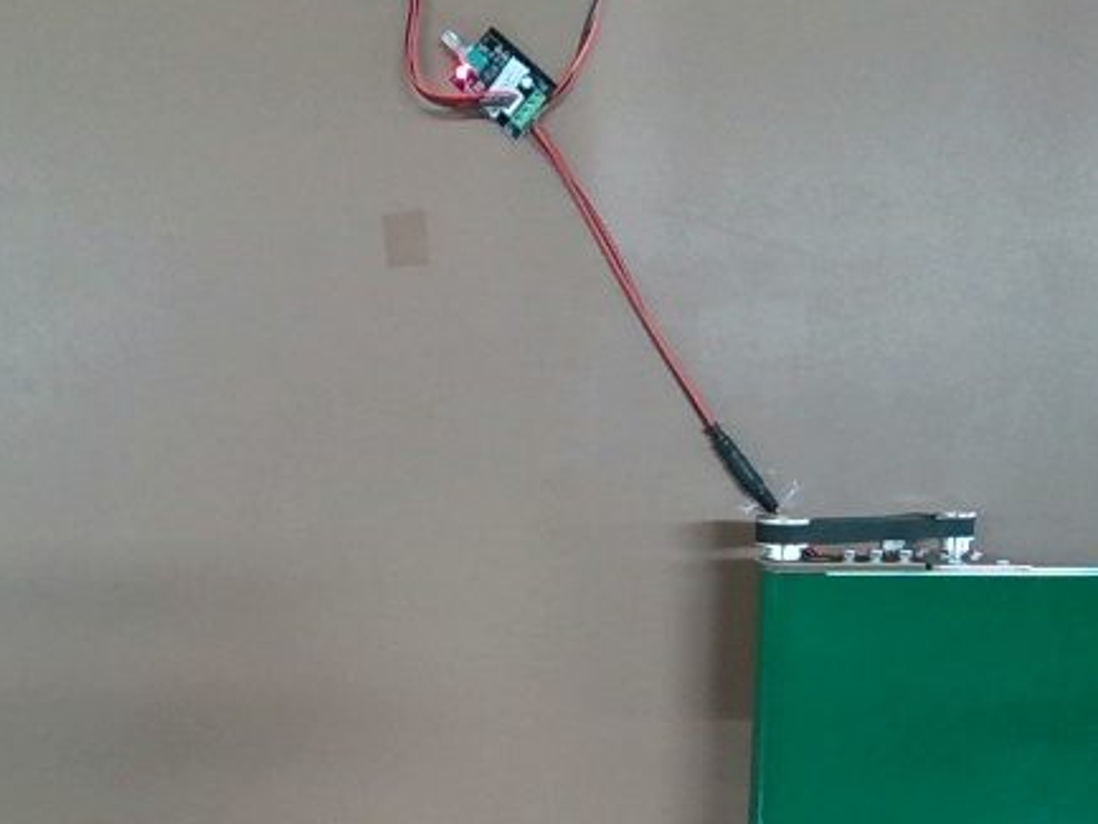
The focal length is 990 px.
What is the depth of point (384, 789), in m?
0.594
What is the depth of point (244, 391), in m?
0.563
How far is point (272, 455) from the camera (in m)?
0.568
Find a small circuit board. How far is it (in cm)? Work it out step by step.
Pixel: (493, 64)
Edge pixels: (460, 38), (538, 115)
Size in the image = √((538 − 460)² + (115 − 38)²) = 110 px
Real size ≈ 5.9 cm
Distance = focal length × real size ÷ size in the image = 990 × 5.9 ÷ 110 = 53.1 cm
